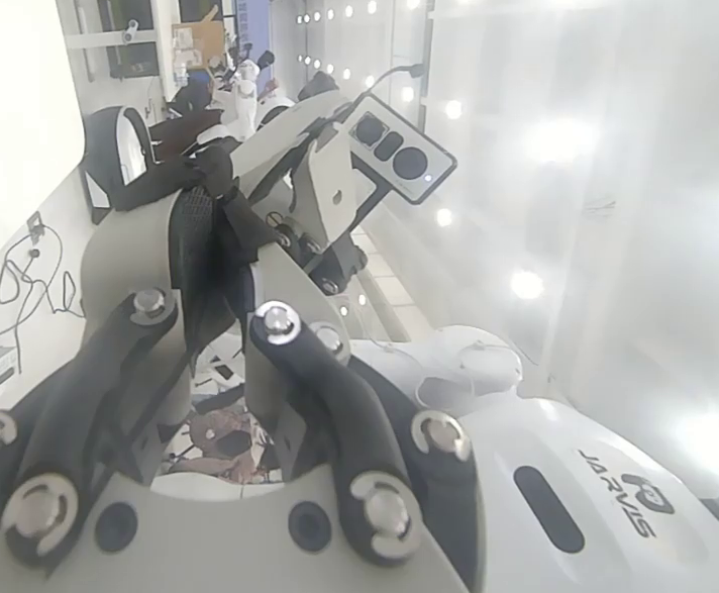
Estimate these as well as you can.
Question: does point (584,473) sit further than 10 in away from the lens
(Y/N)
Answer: Y

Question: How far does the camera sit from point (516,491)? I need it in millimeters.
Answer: Approximately 491 mm.

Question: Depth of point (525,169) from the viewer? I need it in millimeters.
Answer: Approximately 5230 mm.

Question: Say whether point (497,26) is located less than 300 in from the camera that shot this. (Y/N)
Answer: Y

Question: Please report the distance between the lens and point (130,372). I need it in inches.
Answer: About 3.2 in.

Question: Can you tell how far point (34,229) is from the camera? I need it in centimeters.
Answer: Maybe 156.8 cm.

